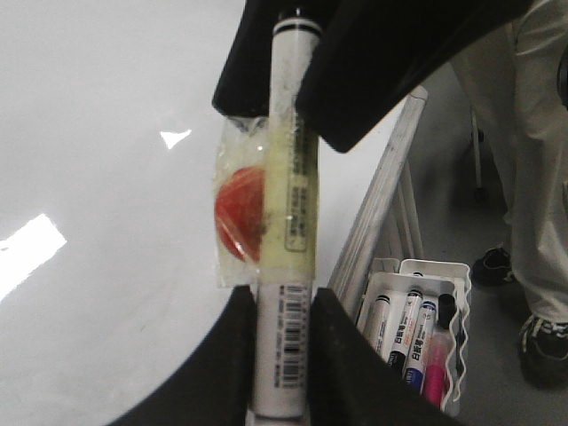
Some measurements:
what is distance of point [107, 303] to the camera Answer: 20.1 cm, roughly.
need distance point [93, 75] to point [537, 127] Answer: Around 73.3 cm, point to point.
need distance point [16, 17] to point [143, 18] Answer: Approximately 10.0 cm.
Which one is more in the foreground, point [28, 114] or point [93, 75]? Answer: Point [28, 114] sits closer.
distance from camera to point [537, 127]? Answer: I'd say 76.4 cm.
